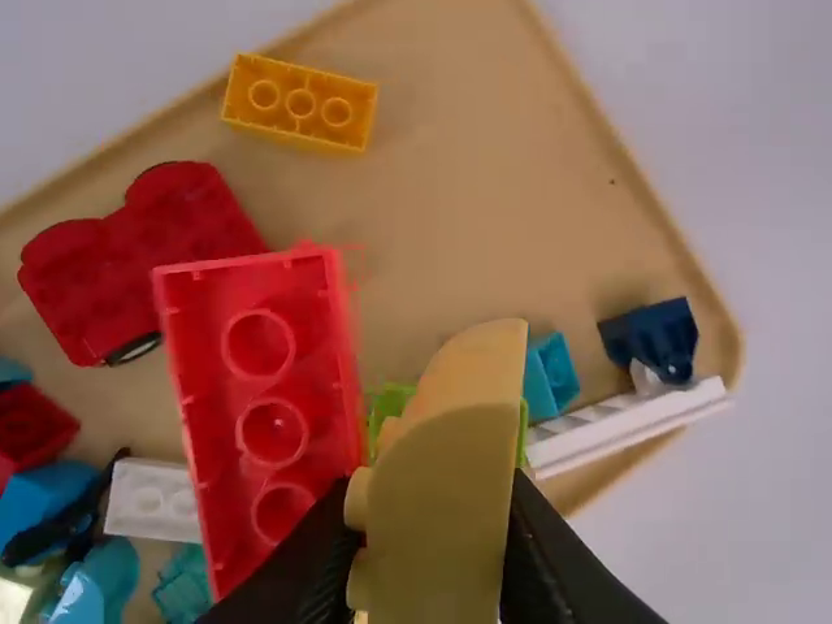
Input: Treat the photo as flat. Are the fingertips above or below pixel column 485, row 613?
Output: Above.
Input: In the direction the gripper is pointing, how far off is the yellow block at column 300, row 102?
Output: 186 mm.
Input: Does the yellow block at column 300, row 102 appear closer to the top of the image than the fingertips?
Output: Yes.
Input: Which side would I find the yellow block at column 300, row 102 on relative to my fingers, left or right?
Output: Left.
